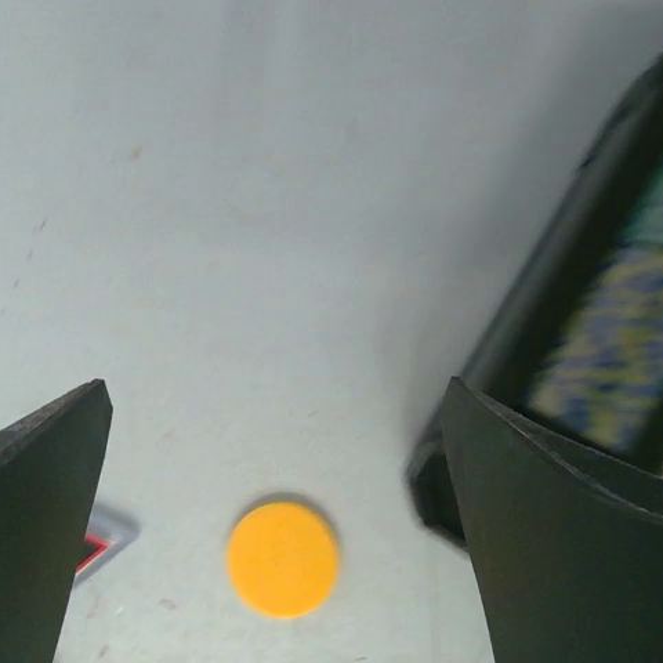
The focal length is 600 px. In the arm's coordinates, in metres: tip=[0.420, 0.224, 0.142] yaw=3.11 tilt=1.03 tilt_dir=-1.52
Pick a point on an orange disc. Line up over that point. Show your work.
Orange disc: pixel (283, 557)
Where the gripper would land: (312, 403)
Offset right in the image: about -0.013 m
Offset up in the image: about -0.067 m
Image right, in the arm's axes = (cos(yaw), sin(yaw)) = (cos(3.11), sin(3.11)) = (-1.000, 0.032)
Image up, in the arm's axes = (-sin(yaw), cos(yaw)) = (-0.032, -1.000)
Move = offset right * image right + offset up * image up = -0.013 * (-1.000, 0.032) + (-0.067) * (-0.032, -1.000) = (0.015, 0.067) m
New position = tip + move = (0.420, 0.224) + (0.015, 0.067) = (0.435, 0.291) m
Length of the move = sqrt(0.015^2 + 0.067^2) = 0.069 m
Lined up already (within 0.02 m)? 0.069 >= 0.02, so no
